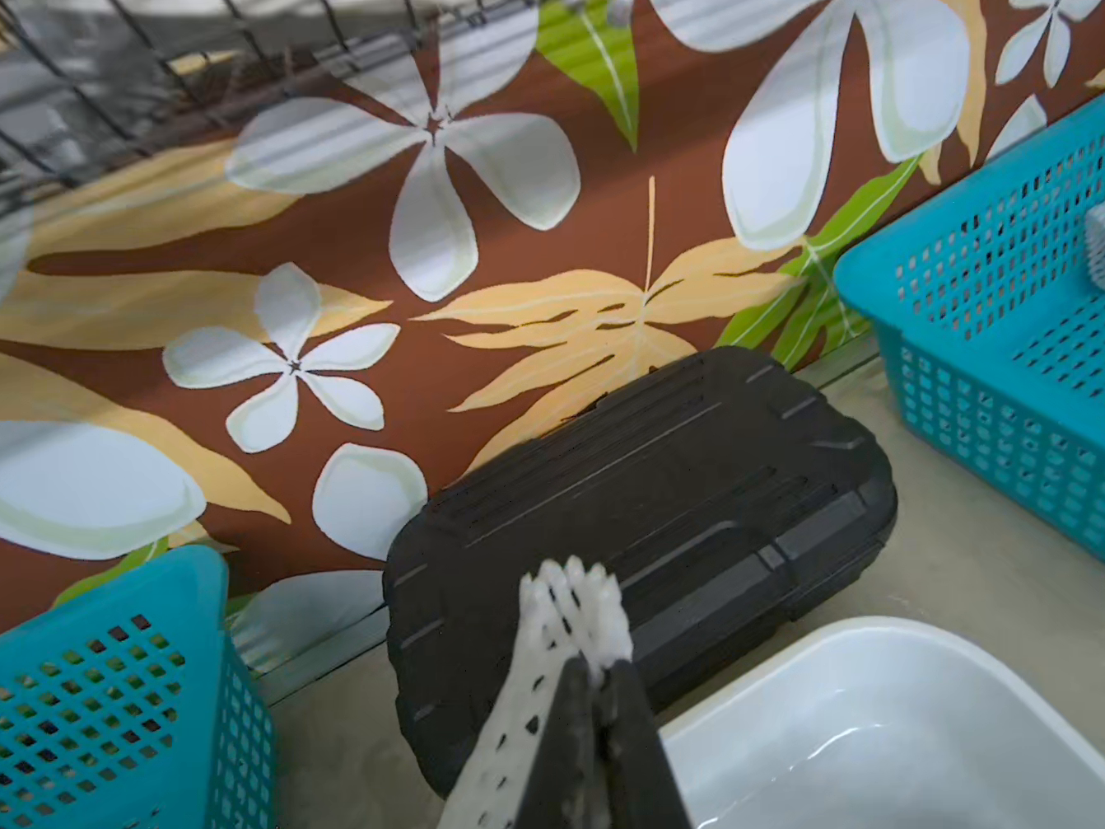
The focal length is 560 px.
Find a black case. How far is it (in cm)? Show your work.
Position in the image: (712, 484)
Edges: (551, 431), (693, 685)
Size in the image = √((693 - 551)² + (685 - 431)²) = 291 px
Physical size ≈ 14.0 cm
Depth = focal length · physical size / size in the image = 560 · 14.0 / 291 = 26.9 cm
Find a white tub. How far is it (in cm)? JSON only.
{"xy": [883, 759], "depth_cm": 22.6}
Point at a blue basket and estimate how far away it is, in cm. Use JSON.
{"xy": [76, 755], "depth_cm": 28.1}
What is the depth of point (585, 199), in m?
0.290
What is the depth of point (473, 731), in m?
0.216
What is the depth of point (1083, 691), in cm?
23.3
